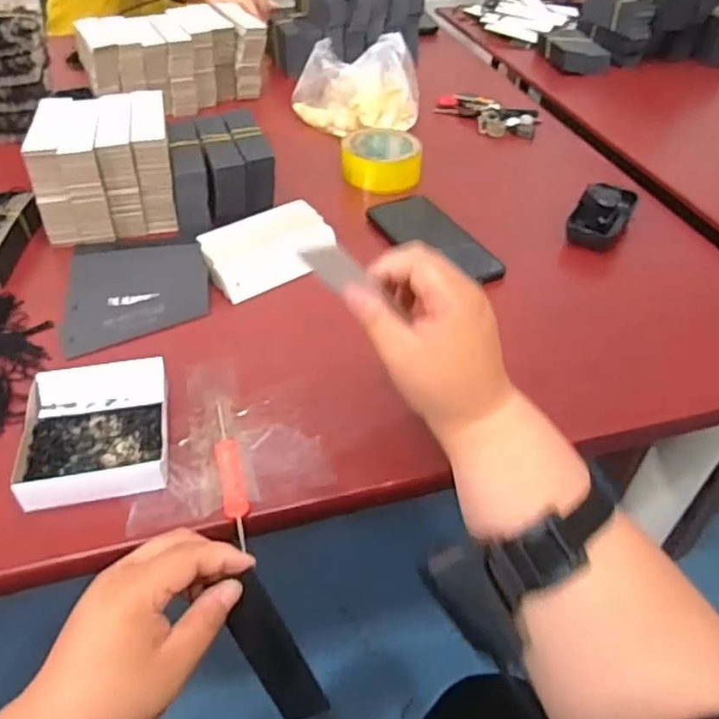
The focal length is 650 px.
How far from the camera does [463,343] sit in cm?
38.4

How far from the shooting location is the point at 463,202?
3.129 feet

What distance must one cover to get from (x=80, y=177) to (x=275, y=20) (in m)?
0.555

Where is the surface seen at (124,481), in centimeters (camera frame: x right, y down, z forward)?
(-15.9, 8.0, 44.9)

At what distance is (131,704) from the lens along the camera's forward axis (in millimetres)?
340

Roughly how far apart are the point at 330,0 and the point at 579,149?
453 millimetres

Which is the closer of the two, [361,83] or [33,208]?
[33,208]

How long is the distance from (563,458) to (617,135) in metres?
1.014

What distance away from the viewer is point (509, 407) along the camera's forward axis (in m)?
0.412

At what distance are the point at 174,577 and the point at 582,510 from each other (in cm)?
23.5

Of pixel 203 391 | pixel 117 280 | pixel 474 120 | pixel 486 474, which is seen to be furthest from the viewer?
pixel 474 120

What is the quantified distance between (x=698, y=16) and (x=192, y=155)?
2.693 feet

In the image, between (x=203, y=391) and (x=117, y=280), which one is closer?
(x=203, y=391)

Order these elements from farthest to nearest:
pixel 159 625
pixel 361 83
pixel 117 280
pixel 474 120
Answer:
pixel 474 120, pixel 361 83, pixel 117 280, pixel 159 625

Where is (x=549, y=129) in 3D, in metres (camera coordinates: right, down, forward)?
(0.258, -0.316, 0.861)

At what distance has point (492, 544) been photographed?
40.1 centimetres

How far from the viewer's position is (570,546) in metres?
0.384

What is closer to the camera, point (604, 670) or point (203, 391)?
point (604, 670)

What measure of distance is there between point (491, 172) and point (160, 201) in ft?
1.584

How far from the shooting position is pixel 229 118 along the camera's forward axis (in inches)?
29.13

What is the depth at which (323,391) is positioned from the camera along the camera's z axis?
55.3cm

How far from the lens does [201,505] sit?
45.4 centimetres

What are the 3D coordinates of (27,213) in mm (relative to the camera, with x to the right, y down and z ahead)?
(-346, -155, 658)
